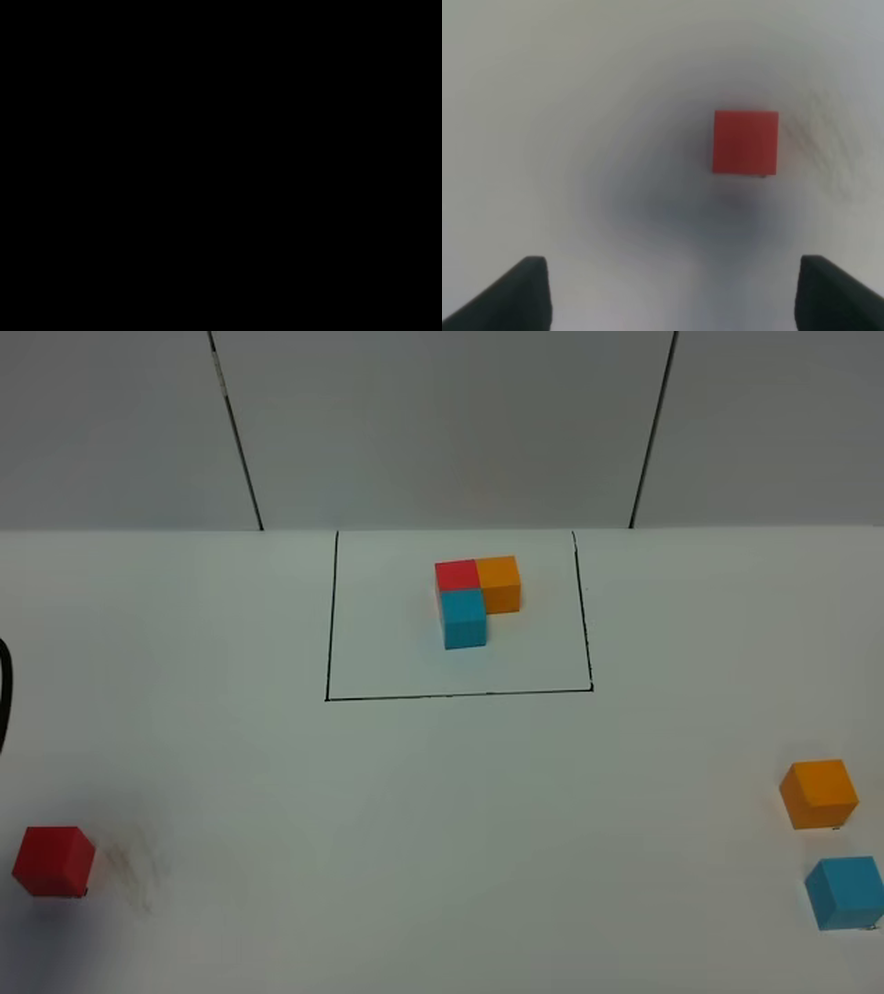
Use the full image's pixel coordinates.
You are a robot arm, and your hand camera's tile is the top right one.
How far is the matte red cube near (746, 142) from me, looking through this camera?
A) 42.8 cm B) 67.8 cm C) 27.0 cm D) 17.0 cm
C)

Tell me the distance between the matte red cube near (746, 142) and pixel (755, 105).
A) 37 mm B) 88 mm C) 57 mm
C)

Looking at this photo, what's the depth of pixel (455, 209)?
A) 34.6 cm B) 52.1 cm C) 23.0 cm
A)

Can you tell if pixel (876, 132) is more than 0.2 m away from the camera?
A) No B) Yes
B)

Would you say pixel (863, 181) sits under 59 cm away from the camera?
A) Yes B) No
A)

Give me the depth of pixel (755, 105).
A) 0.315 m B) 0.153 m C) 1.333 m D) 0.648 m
A)

